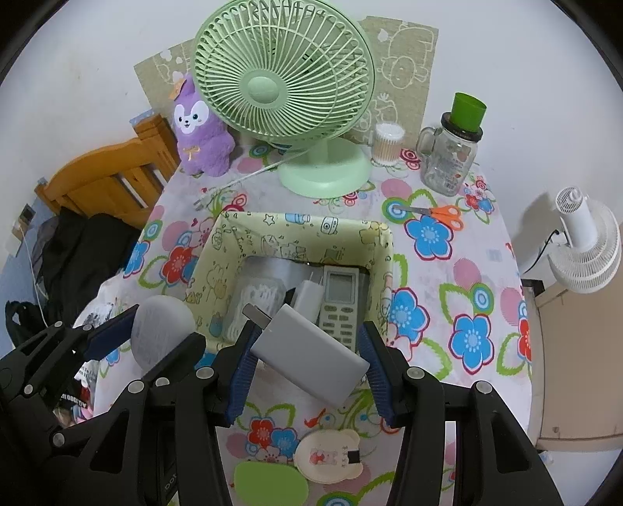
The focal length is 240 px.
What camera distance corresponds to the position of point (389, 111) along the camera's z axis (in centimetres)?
38.6

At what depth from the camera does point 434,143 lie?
32.1 centimetres

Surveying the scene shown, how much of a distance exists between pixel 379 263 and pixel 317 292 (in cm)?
7.3

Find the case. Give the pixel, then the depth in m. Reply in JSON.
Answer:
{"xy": [162, 331], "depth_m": 0.121}

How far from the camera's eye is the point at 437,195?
38.1 centimetres

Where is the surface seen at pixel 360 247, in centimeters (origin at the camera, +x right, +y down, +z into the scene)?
(5.8, -2.1, 26.6)

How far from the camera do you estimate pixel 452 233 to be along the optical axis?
1.119ft

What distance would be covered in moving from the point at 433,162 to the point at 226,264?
0.363m

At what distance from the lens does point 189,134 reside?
36.6cm

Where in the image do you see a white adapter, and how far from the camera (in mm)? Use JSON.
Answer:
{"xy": [308, 294], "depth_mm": 258}

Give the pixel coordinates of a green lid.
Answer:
(271, 483)

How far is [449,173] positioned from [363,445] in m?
0.418

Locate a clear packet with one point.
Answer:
(257, 304)

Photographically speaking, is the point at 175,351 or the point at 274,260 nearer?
the point at 175,351

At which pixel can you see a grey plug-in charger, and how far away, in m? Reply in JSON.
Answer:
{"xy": [308, 352], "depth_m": 0.093}

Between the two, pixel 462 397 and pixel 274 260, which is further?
pixel 274 260

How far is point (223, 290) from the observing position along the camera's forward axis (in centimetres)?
28.0

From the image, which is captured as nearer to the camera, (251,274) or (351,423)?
(351,423)

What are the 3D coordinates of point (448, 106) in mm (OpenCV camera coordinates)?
(276, -319, 339)

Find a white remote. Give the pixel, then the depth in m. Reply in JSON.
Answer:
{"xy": [340, 302], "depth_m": 0.278}

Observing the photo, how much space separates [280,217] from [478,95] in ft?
1.524

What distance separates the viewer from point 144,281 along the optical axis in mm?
349

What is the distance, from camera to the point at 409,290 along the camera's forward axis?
0.305m
